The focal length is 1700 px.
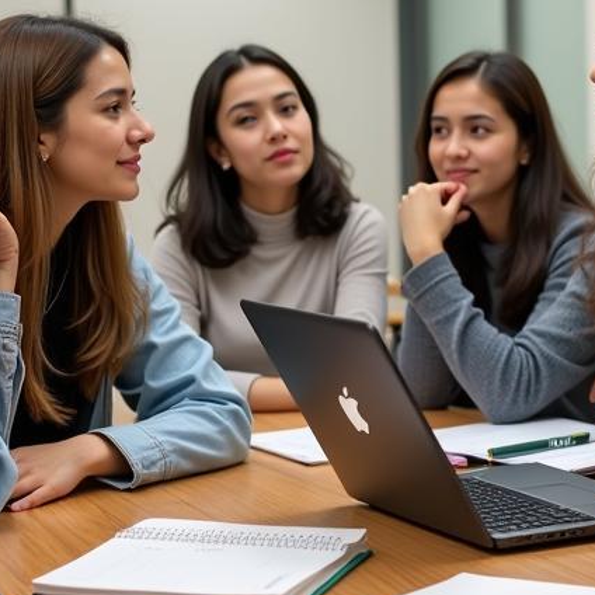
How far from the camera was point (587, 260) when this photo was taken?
2768 millimetres

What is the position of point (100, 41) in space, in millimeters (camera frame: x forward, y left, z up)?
(2516, 288, 376)

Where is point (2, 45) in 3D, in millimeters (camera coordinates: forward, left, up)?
(2449, 418, 359)

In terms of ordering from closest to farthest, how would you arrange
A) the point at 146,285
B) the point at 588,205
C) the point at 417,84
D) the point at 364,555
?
the point at 364,555
the point at 146,285
the point at 588,205
the point at 417,84

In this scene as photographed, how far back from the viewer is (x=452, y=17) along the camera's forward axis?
7.78 m

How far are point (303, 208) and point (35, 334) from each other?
1326 mm

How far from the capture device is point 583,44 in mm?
6565

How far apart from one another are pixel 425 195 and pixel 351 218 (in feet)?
2.15

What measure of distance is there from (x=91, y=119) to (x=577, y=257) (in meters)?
0.97

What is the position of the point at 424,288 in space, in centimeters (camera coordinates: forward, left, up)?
(283, -21, 2)

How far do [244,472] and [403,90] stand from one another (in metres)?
6.02

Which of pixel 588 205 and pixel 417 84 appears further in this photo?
pixel 417 84

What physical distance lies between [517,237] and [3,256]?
4.28 feet

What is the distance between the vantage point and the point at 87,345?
2.43m

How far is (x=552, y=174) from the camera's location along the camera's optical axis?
3.24 metres

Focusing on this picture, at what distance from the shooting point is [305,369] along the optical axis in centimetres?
203

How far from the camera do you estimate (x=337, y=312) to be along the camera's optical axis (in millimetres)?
3520

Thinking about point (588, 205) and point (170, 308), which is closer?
point (170, 308)

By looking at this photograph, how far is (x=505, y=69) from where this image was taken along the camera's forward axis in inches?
131

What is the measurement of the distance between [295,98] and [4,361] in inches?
62.2

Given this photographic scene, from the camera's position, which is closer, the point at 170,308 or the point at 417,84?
the point at 170,308

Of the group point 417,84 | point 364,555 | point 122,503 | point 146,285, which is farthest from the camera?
point 417,84

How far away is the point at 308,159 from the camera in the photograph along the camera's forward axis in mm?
3600
